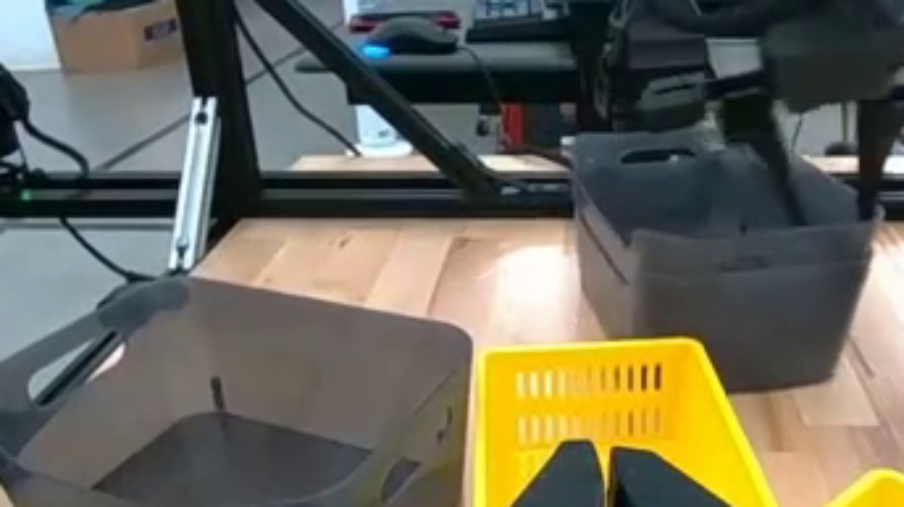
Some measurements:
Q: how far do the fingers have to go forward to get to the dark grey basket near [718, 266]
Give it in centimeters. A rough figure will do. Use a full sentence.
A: Along the gripper's pointing direction, the dark grey basket near [718, 266] lies ahead of the fingertips by 33 cm.
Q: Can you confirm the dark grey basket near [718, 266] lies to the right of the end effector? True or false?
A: True.
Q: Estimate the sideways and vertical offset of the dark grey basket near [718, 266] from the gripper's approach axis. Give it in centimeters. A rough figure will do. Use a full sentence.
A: The alignment correction needed for the dark grey basket near [718, 266] in the end effector's frame is 9 cm to the right and 7 cm down.
